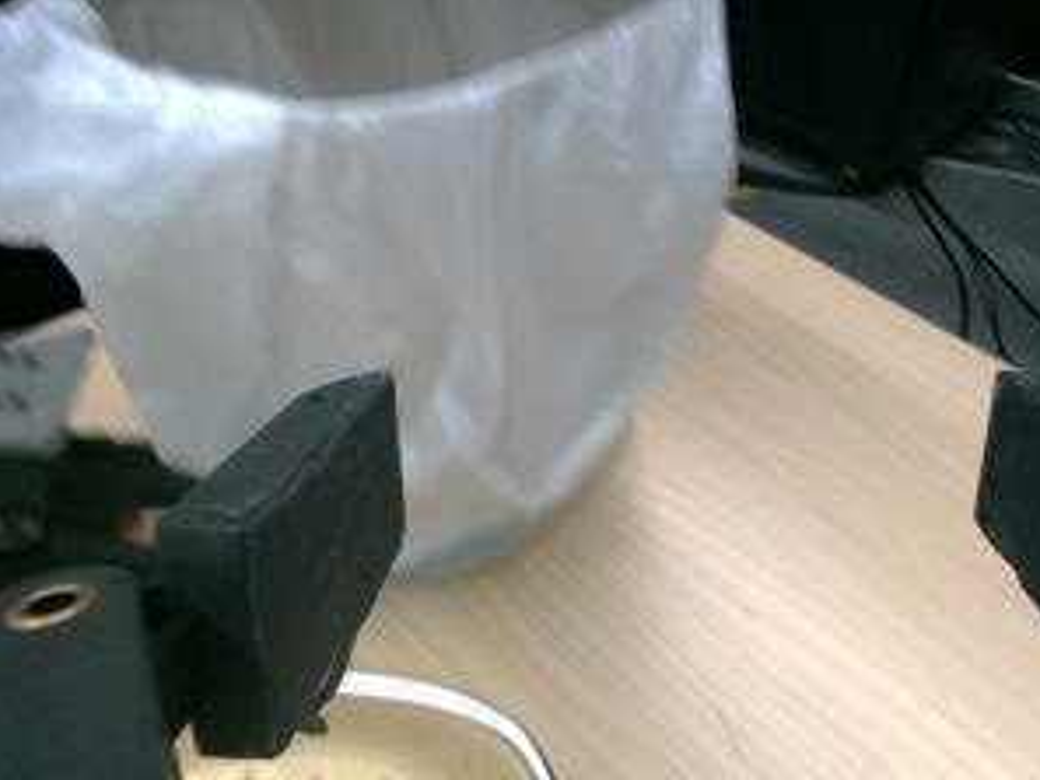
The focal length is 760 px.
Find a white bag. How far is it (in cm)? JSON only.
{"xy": [407, 239], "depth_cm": 21.1}
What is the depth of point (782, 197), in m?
1.800
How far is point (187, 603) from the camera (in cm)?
6.3
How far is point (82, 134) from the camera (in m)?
0.191
